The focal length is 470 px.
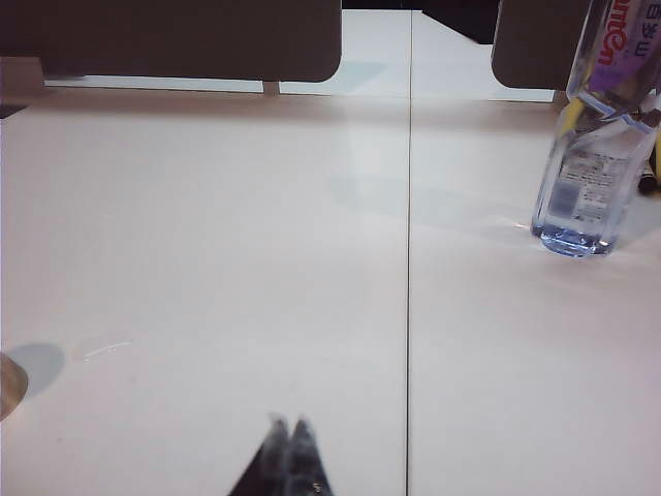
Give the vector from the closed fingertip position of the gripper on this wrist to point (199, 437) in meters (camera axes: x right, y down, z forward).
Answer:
(-0.059, 0.058, 0.140)

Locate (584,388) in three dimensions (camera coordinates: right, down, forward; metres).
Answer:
(0.136, 0.077, 0.258)

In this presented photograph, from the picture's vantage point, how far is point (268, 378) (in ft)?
0.869

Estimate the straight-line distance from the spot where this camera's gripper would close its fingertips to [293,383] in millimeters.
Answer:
171

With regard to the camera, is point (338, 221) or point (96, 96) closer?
point (338, 221)

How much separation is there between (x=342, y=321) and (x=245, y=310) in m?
0.065

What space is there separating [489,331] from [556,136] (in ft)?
0.503

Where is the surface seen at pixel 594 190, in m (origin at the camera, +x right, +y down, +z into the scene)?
(0.180, -0.039, 0.330)

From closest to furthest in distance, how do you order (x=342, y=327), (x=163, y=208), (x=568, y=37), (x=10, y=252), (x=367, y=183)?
(x=342, y=327) < (x=10, y=252) < (x=163, y=208) < (x=367, y=183) < (x=568, y=37)

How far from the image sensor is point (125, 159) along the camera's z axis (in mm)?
504

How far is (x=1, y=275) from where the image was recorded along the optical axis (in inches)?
13.49

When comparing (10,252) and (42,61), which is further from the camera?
(42,61)

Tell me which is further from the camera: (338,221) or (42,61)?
(42,61)

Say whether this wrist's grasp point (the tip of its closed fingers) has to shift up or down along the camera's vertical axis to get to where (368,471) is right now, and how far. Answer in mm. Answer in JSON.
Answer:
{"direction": "down", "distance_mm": 68}

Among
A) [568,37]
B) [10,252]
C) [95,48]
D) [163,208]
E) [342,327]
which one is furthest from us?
[95,48]

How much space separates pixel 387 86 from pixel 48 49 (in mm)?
486

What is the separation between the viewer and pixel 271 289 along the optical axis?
1.074 ft

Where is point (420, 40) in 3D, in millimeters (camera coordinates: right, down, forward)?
(172, -420, 963)

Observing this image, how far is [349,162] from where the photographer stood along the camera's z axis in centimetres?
49.6

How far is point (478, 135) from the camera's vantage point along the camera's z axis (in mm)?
553

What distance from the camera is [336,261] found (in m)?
0.354

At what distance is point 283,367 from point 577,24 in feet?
1.789

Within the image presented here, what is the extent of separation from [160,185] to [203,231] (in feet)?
0.330

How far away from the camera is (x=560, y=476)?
21.8cm

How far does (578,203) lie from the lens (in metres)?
0.340

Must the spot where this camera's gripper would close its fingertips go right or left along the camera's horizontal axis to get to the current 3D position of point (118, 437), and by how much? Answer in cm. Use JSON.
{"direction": "left", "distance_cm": 10.0}

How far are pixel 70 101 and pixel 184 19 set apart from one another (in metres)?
0.202
